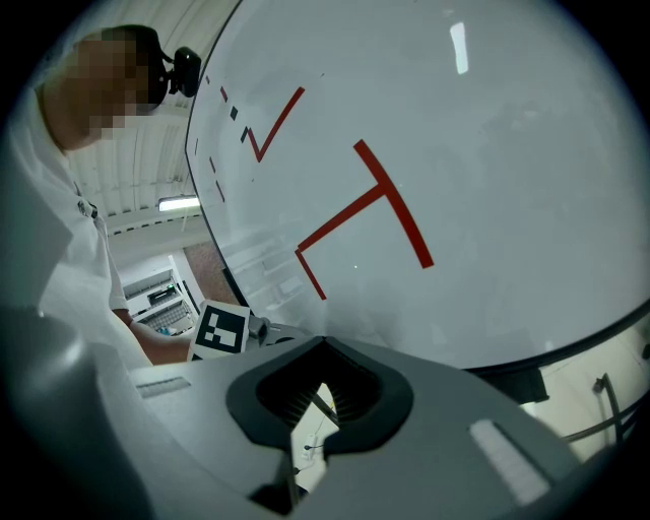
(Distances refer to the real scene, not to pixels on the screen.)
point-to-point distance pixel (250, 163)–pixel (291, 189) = 10.8 cm.
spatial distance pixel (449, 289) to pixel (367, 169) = 12.7 cm.
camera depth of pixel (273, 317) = 36.2 cm.
